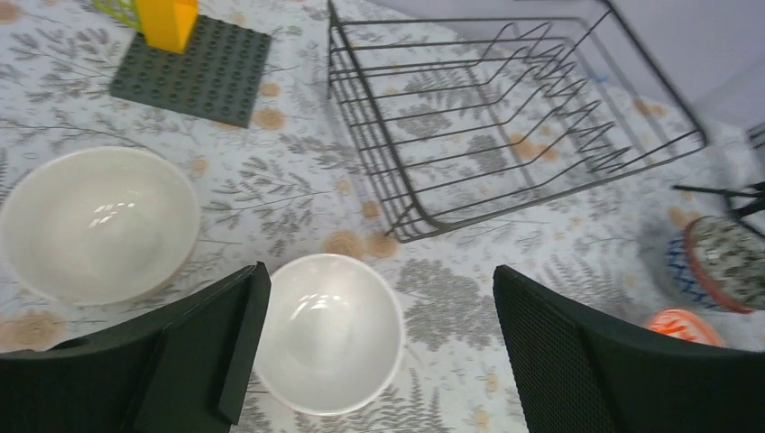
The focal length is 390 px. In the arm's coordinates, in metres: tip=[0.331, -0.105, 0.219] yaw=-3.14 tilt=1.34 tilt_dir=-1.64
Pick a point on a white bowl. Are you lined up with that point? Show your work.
White bowl: at (99, 214)
Where the gripper would land if it went straight down: (304, 345)
Gap right in the image ≈ -0.172 m
Gap up in the image ≈ 0.086 m
Image right, in the arm's axes = (cos(yaw), sin(yaw)) = (cos(-3.14), sin(-3.14)) = (-1.000, -0.002)
Image up, in the arm's axes = (-sin(yaw), cos(yaw)) = (0.002, -1.000)
Move = gap right · image right + gap up · image up = -0.172 · (-1.000, -0.002) + 0.086 · (0.002, -1.000) = (0.172, -0.086) m
Goal = tip + move = (0.331, -0.105) + (0.172, -0.086) = (0.503, -0.191) m
Length of the move = √(0.172² + (-0.086)²) = 0.192 m
Lined up (within 0.02 m)? 0.192 ≥ 0.02, so no
